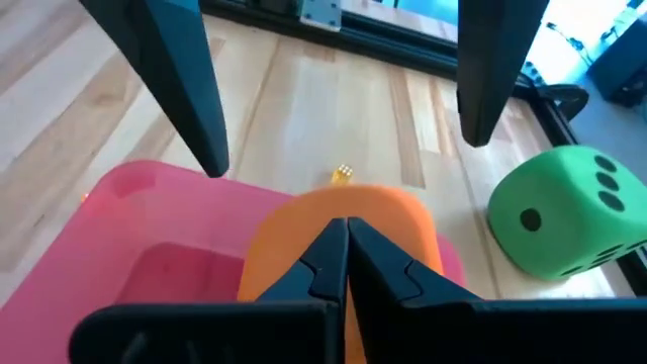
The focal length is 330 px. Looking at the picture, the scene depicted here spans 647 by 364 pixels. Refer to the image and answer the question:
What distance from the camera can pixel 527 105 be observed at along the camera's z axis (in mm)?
443

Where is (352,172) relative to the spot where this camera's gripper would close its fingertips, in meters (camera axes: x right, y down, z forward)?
(0.014, -0.025, 0.162)

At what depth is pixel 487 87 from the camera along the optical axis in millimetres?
90

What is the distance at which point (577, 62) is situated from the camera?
2.963 meters

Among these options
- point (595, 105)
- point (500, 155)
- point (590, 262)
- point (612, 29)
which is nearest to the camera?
point (590, 262)

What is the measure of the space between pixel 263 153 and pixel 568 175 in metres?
0.227

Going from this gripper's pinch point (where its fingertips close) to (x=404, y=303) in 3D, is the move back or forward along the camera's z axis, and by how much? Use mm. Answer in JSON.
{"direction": "back", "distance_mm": 53}

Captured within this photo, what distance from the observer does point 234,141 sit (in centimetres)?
27.7

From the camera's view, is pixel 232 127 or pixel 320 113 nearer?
pixel 232 127

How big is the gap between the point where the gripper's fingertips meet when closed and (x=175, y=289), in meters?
0.135

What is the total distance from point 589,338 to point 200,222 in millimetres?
218

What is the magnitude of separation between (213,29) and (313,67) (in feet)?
0.403

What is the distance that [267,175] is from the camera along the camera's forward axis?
0.263m

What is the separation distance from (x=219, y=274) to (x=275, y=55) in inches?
10.39

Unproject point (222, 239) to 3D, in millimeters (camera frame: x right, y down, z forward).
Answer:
(-66, 39, 220)

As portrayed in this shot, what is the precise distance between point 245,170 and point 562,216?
0.764 feet

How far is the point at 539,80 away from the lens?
0.445 metres

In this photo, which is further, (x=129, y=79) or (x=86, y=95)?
(x=129, y=79)

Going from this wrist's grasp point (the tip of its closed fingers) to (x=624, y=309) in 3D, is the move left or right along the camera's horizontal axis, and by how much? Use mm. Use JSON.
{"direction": "right", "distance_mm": 22}

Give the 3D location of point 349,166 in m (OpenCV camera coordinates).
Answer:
(0.024, -0.013, 0.292)

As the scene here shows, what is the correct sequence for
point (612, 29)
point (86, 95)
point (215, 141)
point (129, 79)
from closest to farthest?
point (215, 141) < point (86, 95) < point (129, 79) < point (612, 29)

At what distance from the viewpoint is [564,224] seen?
0.741 ft

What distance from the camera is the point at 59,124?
0.245 meters

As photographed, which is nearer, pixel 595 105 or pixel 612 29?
pixel 595 105

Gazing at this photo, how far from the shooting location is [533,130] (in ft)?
1.332

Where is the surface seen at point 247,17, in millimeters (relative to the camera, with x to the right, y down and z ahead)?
(-90, -196, 394)

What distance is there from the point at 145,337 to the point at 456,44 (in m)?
0.519
